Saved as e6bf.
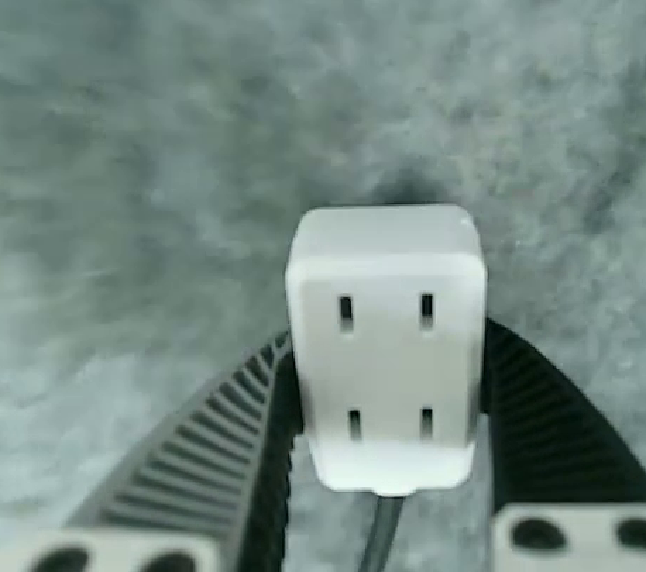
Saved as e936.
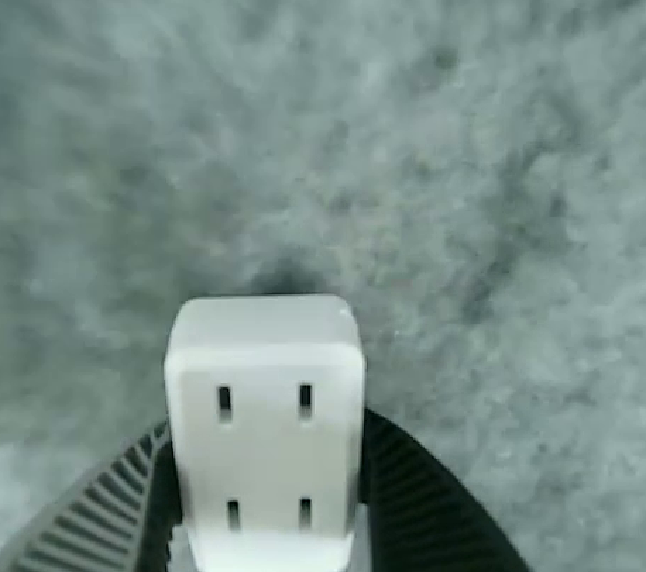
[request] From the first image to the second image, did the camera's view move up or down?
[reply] up
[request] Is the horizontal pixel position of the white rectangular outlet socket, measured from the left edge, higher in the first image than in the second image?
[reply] yes
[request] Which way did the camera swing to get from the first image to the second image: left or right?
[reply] right
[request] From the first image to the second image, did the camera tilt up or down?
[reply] up
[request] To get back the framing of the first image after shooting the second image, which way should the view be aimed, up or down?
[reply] down
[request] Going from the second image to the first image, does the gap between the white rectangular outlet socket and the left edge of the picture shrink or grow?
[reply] grow
